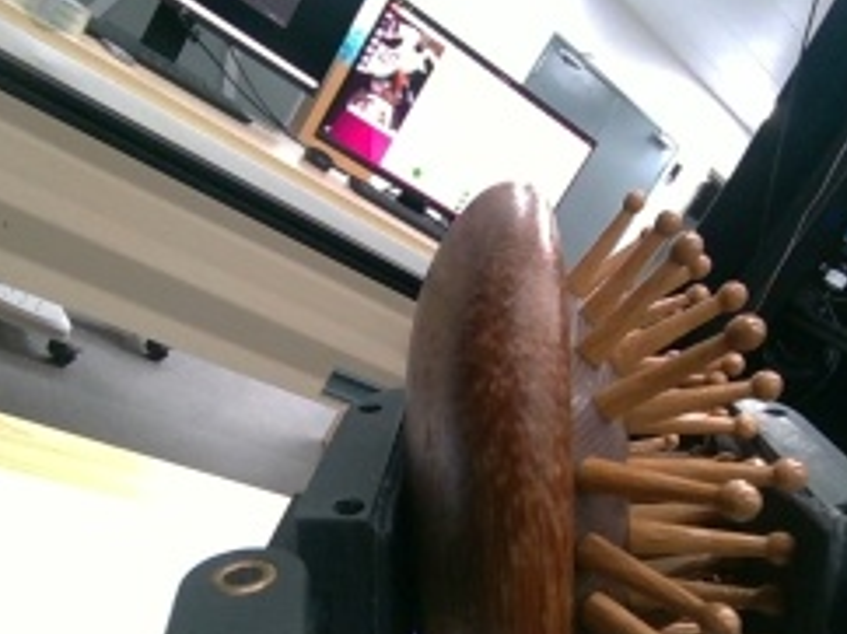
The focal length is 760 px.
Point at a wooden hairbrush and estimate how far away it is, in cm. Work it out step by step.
Position in the image: (596, 548)
Endpoints: (411, 506), (761, 506)
Span in the image = 761 - 411 = 350 px
Physical span ~ 3.8 cm
Depth = focal length * physical span / span in the image = 760 * 3.8 / 350 = 8.3 cm
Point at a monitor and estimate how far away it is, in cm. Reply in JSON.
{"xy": [428, 120], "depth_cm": 178.4}
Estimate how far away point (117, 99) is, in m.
1.210
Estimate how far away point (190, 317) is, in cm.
146.6
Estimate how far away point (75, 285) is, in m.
1.356
